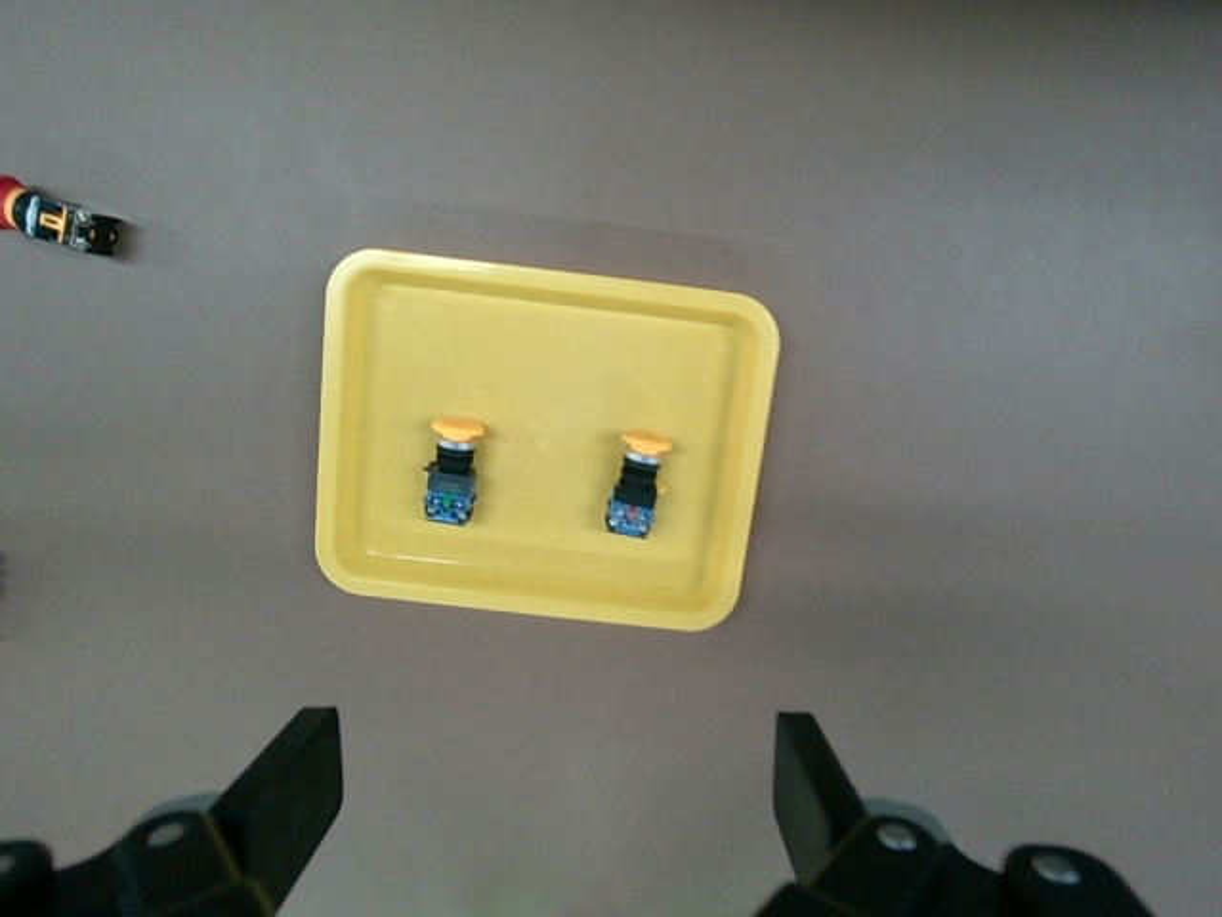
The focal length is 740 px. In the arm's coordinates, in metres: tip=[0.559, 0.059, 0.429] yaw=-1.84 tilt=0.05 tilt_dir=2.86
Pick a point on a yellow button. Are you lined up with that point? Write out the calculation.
Yellow button: pixel (451, 428)
Spot straight below the gripper: (597, 448)
Error right in the image ≈ -0.108 m
Error up in the image ≈ 0.021 m
Image right, in the arm's axes = (cos(yaw), sin(yaw)) = (cos(-1.84), sin(-1.84)) = (-0.266, -0.964)
Image up, in the arm's axes = (-sin(yaw), cos(yaw)) = (0.964, -0.266)
Move = error right × image right + error up × image up = -0.108 × (-0.266, -0.964) + 0.021 × (0.964, -0.266) = (0.049, 0.099) m
New position = tip + move = (0.559, 0.059) + (0.049, 0.099) = (0.608, 0.158) m
Distance to move = √(0.049² + 0.099²) = 0.110 m
Lined up (within 0.02 m)? 0.110 ≥ 0.02, so no
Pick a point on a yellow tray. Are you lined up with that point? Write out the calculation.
Yellow tray: pixel (566, 362)
Spot straight below the gripper: (597, 448)
Error right in the image ≈ -0.023 m
Error up in the image ≈ 0.068 m
Image right, in the arm's axes = (cos(yaw), sin(yaw)) = (cos(-1.84), sin(-1.84)) = (-0.266, -0.964)
Image up, in the arm's axes = (-sin(yaw), cos(yaw)) = (0.964, -0.266)
Move = error right × image right + error up × image up = -0.023 × (-0.266, -0.964) + 0.068 × (0.964, -0.266) = (0.072, 0.004) m
New position = tip + move = (0.559, 0.059) + (0.072, 0.004) = (0.631, 0.063) m
Distance to move = √(0.072² + 0.004²) = 0.072 m
Lined up (within 0.02 m)? 0.072 ≥ 0.02, so no
